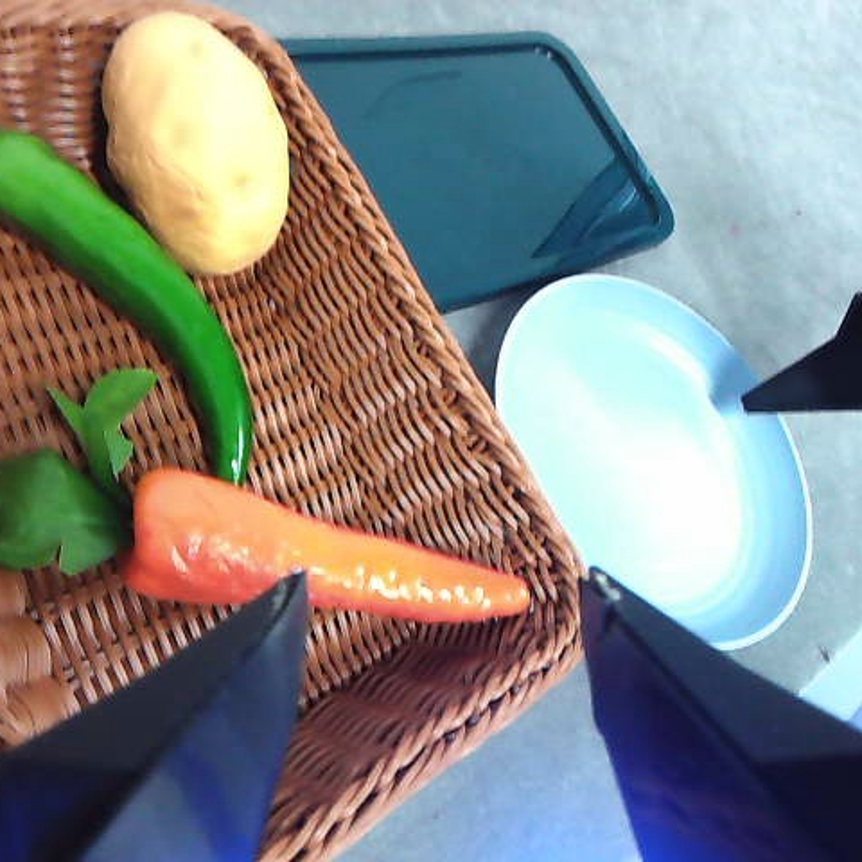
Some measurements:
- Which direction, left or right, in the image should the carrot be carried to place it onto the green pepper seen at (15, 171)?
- left
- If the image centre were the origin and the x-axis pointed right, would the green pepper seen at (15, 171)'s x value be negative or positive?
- negative
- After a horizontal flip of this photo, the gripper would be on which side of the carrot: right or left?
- left
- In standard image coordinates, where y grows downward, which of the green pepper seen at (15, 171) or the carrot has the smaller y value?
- the green pepper
